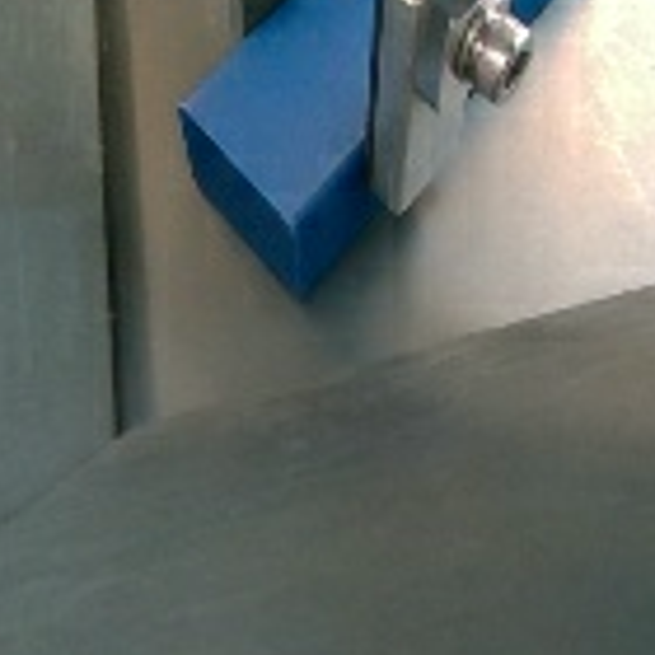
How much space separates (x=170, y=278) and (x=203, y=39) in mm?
49

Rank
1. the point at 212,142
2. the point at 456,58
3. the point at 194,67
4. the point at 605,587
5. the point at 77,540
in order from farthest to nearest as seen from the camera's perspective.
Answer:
the point at 194,67, the point at 212,142, the point at 456,58, the point at 77,540, the point at 605,587

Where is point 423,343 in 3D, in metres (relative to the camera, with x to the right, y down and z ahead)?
(0.018, 0.002, 0.141)

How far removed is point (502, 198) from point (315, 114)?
0.138 ft

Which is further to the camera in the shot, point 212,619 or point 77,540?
point 77,540

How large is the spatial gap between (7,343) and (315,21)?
7.7 cm

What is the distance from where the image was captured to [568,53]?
6.50 inches

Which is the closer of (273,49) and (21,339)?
(21,339)

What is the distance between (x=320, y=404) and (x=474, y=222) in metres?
0.050

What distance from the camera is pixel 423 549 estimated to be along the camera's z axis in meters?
0.080

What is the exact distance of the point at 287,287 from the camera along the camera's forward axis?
14.2 centimetres

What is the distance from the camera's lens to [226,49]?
0.550ft

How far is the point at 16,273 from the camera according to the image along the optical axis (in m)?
0.122

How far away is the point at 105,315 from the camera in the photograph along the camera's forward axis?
0.436ft

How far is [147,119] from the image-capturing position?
16.1cm

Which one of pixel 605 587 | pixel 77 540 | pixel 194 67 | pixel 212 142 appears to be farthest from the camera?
pixel 194 67

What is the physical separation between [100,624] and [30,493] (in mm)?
38

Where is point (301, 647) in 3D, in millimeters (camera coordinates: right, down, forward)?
(-2, 22, 70)

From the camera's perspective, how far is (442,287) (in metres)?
0.145

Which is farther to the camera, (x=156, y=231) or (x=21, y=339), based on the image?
(x=156, y=231)

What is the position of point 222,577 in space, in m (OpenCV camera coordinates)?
(-0.012, 0.021, 0.083)

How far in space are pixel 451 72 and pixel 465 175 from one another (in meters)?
0.037

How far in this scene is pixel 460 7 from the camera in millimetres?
113
